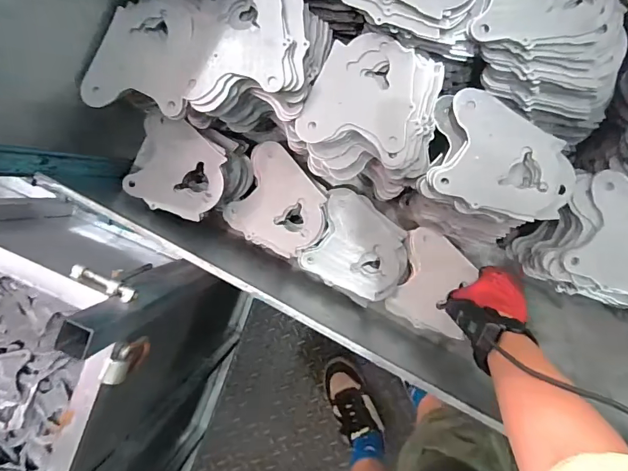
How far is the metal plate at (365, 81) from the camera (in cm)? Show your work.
Edges: (304, 106), (412, 106)
Actual span ~ 12.9 cm
Apparent span = 412 - 304 = 108 px
Focal length ~ 410 px
Depth = focal length * actual span / apparent span = 410 * 12.9 / 108 = 49.0 cm
